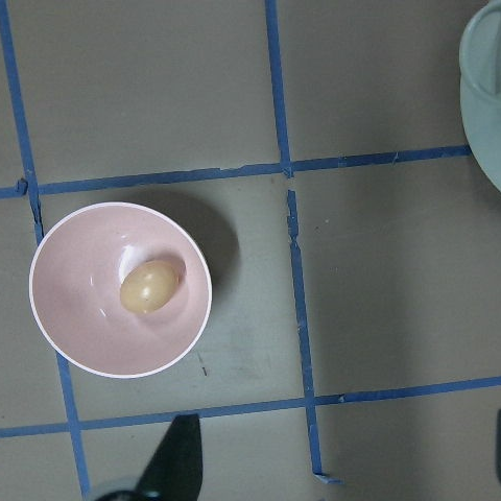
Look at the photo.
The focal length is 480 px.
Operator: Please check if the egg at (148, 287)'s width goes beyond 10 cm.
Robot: No.
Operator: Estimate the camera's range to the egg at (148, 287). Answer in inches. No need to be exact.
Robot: About 17 in.
